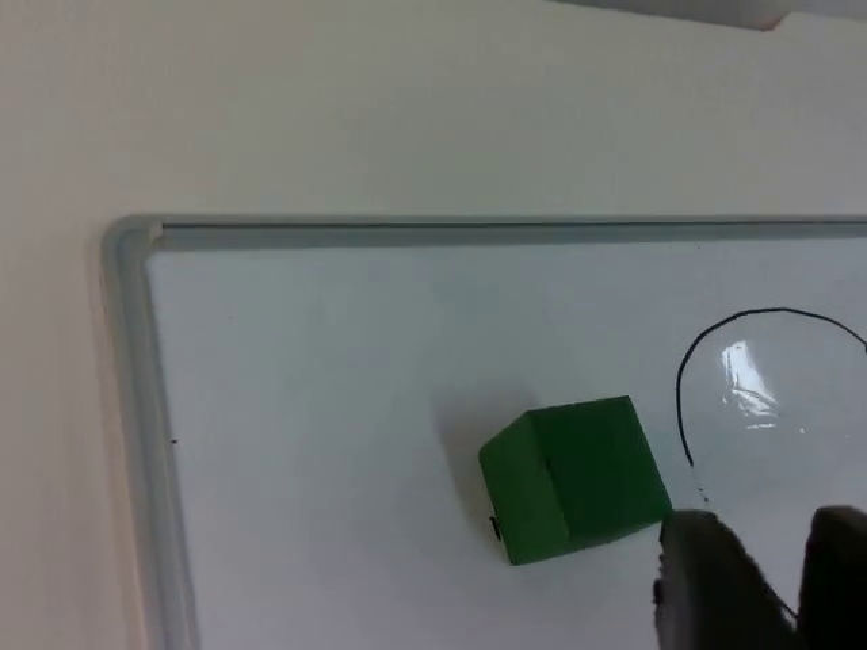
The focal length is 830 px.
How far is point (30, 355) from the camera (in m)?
0.30
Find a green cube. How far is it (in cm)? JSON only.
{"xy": [575, 477], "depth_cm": 29.9}
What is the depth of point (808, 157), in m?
0.55
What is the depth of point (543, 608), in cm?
33.2
